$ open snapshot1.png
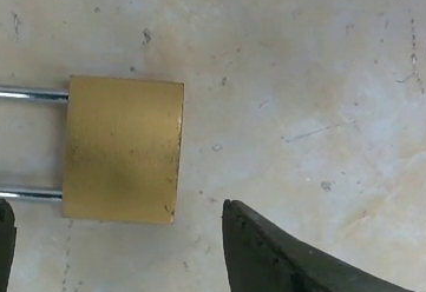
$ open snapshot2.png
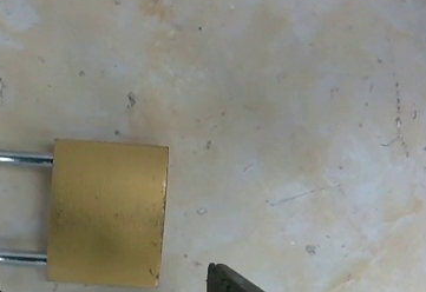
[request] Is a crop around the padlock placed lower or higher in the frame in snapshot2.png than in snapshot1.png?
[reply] lower
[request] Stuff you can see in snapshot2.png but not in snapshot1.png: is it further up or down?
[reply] up
